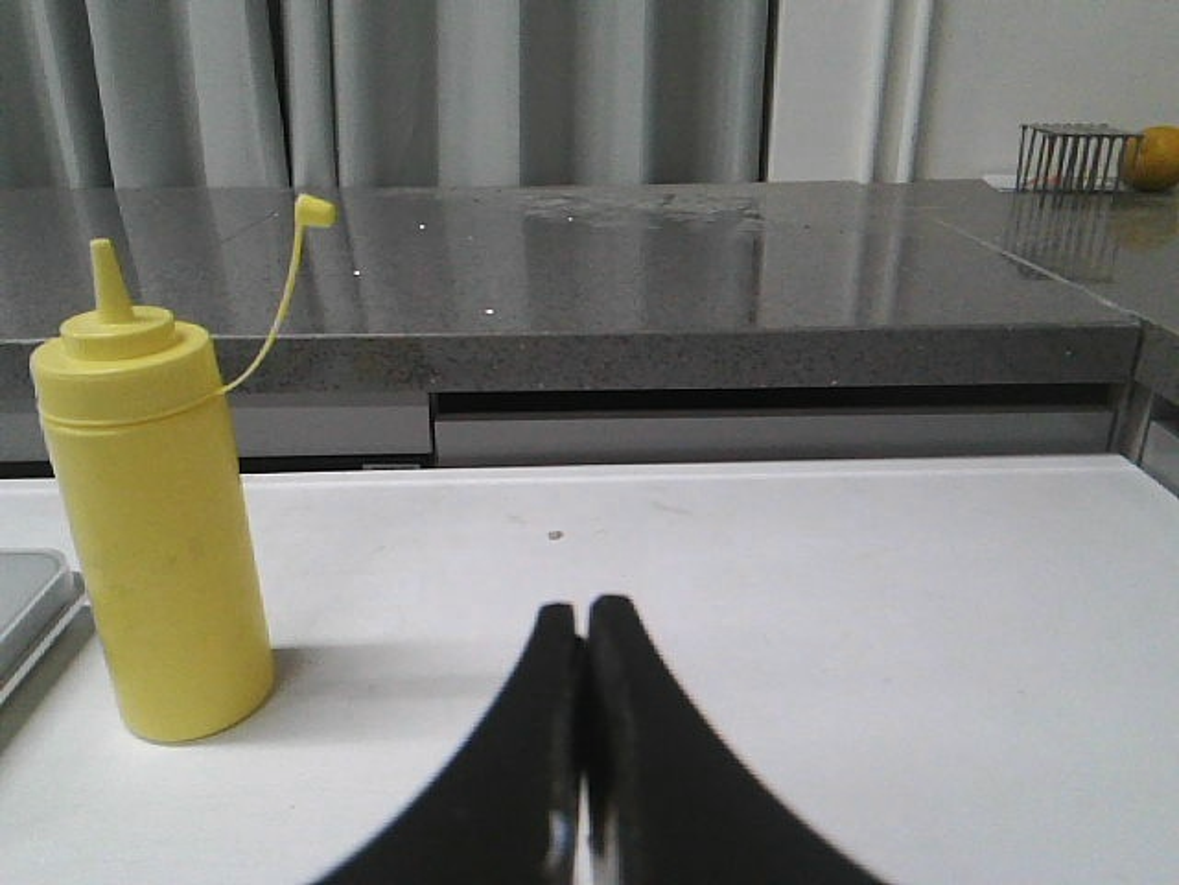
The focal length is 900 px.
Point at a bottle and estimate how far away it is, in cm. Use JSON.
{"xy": [133, 406], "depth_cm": 31.5}
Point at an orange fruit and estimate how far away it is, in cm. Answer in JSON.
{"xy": [1152, 155], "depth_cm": 100.3}
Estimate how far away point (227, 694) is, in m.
0.374
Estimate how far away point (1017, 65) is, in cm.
110.1
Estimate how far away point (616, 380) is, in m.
0.581
